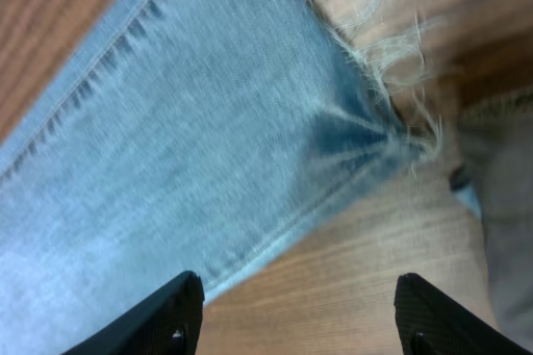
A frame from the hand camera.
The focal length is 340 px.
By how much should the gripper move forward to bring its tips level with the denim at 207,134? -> 3.4 inches.
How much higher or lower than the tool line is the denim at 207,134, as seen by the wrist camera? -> Up 0.6 inches.
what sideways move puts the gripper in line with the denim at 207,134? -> Left 1.8 inches.
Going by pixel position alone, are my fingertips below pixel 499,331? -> No.
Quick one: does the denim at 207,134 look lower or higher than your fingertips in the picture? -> Higher.
